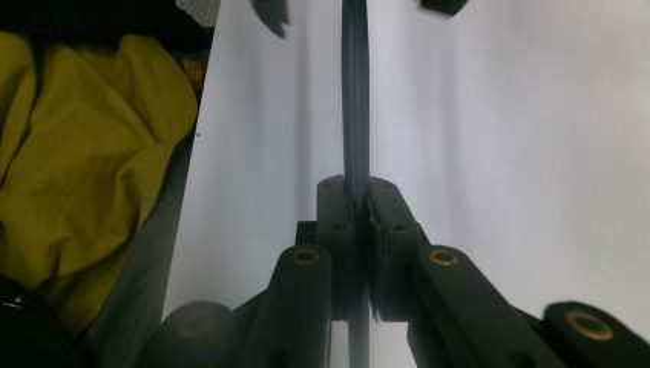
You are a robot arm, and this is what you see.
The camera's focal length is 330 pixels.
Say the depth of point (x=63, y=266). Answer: roughly 222 mm
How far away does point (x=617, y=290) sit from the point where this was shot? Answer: roughly 162 mm
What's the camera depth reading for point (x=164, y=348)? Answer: roughly 50 mm
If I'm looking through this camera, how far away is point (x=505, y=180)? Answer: roughly 179 mm
